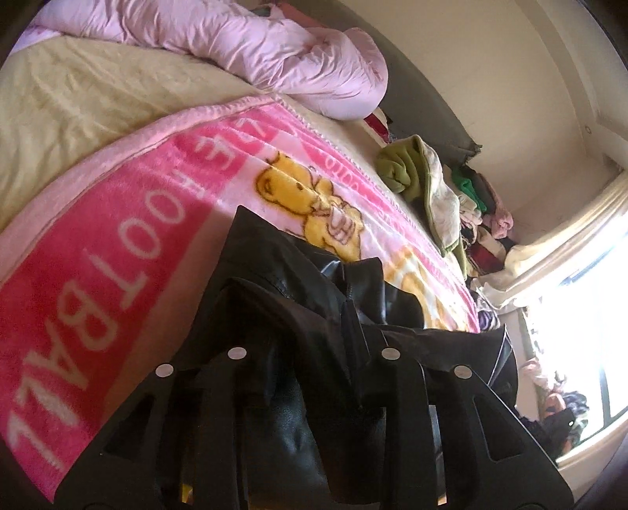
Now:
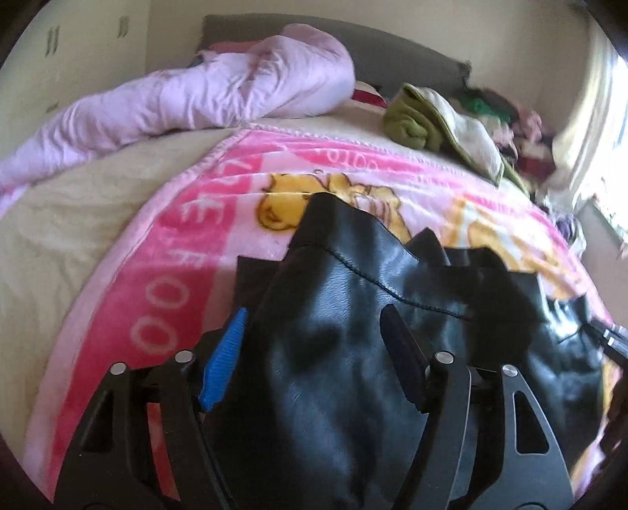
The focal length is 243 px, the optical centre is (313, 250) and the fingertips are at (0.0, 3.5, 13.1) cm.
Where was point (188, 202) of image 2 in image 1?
[206, 137]
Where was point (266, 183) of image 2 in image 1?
[272, 156]
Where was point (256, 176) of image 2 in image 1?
[267, 146]
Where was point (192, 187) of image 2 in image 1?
[212, 125]
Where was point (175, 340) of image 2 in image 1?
[159, 250]
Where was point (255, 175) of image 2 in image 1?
[266, 144]
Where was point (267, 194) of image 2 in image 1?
[271, 166]
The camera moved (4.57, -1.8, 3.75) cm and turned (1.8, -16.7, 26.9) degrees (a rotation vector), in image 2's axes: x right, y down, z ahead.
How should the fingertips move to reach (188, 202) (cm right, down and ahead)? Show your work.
Match in image 1: (206, 137)
Lens distortion: too large to triangulate
Estimated depth ~ 25.7 cm
Right of the camera ~ -14.7 cm
Down from the camera ~ -5.6 cm
Offset = (right, down, depth) - fingertips = (-14.7, -5.6, 25.7) - (0.0, 3.5, 13.1) = (-14.7, -9.1, 12.6) cm
Between the fingers? no
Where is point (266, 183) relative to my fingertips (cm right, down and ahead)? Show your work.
Match in image 1: (272, 156)
Lens distortion: too large to triangulate
Estimated depth ~ 31.1 cm
Right of the camera ~ -6.3 cm
Down from the camera ~ -9.0 cm
Offset = (right, down, depth) - fingertips = (-6.3, -9.0, 31.1) - (0.0, 3.5, 13.1) = (-6.3, -12.5, 18.0) cm
Between the fingers? no
